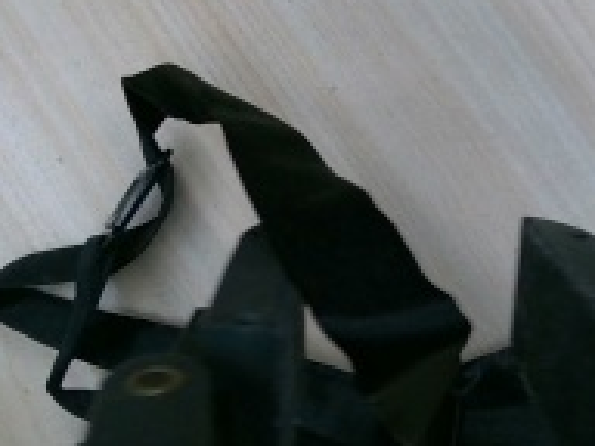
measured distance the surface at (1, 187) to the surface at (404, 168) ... 10.0 cm
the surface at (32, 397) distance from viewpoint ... 16.7 cm
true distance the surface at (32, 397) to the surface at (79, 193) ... 5.1 cm
